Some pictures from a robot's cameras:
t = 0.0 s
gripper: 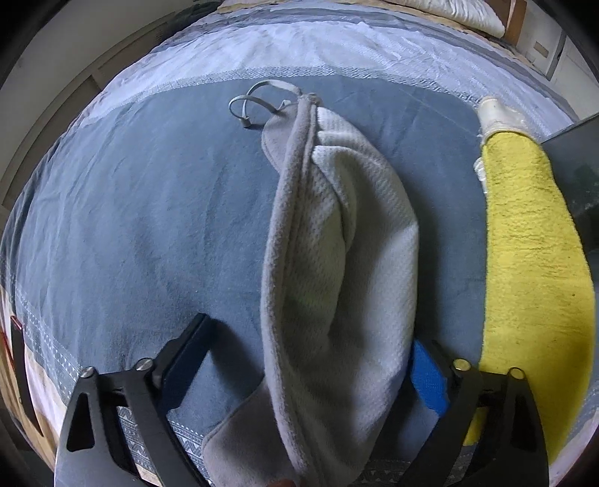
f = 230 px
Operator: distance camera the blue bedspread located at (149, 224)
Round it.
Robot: 12 cm
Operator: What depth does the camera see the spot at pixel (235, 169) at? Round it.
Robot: 12 cm
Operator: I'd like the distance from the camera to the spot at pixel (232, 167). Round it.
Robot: 13 cm
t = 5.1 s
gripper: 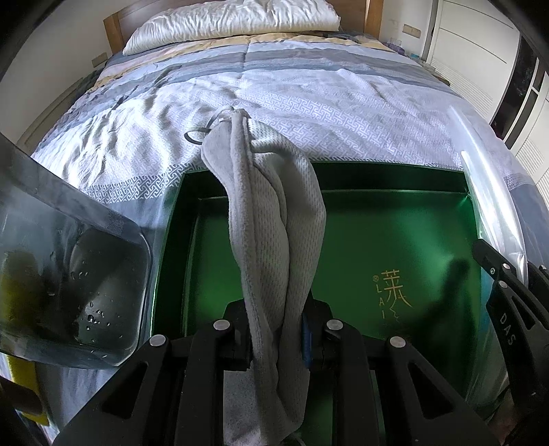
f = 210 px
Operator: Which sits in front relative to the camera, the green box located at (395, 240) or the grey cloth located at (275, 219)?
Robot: the grey cloth
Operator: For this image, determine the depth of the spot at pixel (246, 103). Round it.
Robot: 24 cm
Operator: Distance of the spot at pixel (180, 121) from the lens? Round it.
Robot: 22 cm
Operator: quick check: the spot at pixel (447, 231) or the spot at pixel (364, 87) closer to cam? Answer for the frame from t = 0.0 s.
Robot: the spot at pixel (447, 231)
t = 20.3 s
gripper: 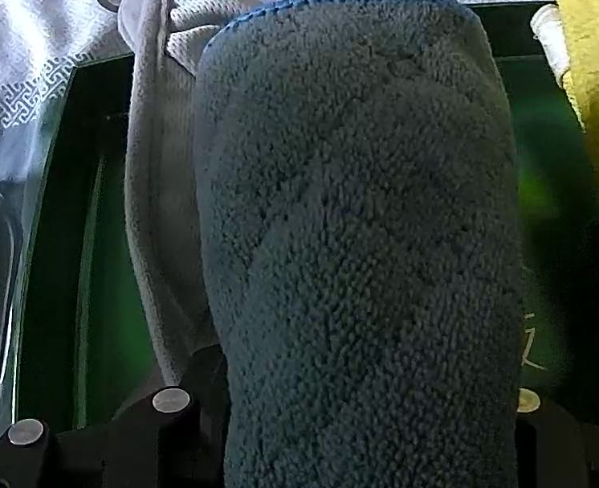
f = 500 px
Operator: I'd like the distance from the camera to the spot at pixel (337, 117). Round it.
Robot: 7 cm
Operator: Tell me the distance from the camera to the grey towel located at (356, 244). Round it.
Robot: 7 cm
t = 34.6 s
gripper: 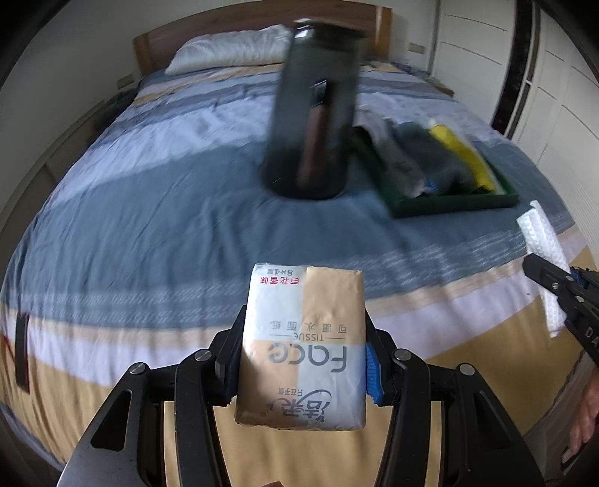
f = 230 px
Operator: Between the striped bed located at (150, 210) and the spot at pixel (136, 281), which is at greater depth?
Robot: the striped bed located at (150, 210)
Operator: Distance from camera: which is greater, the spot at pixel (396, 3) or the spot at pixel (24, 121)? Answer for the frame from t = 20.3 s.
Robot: the spot at pixel (24, 121)
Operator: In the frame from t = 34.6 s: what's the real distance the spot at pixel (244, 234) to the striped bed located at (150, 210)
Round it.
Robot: 17 cm
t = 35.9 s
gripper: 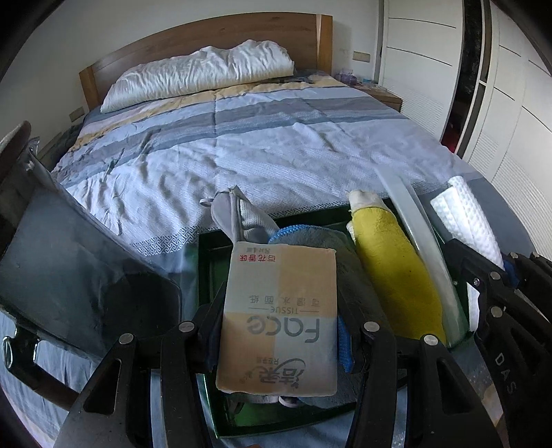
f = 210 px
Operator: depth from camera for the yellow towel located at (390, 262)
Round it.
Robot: 18 cm
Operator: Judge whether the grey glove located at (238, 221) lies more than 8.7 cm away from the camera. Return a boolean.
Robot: true
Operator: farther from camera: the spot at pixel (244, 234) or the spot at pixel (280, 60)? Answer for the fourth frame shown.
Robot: the spot at pixel (280, 60)
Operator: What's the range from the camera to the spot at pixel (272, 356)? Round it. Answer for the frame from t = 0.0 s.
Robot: 6 cm
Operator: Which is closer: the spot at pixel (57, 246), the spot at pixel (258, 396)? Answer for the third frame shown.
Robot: the spot at pixel (258, 396)
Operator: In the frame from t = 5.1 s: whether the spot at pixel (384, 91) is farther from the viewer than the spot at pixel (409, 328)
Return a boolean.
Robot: true
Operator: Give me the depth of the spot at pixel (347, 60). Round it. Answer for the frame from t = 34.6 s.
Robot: 17 cm
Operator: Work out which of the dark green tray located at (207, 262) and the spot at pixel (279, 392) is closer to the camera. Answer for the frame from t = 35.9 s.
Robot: the spot at pixel (279, 392)
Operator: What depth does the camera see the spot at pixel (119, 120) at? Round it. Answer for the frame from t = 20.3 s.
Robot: 20 cm
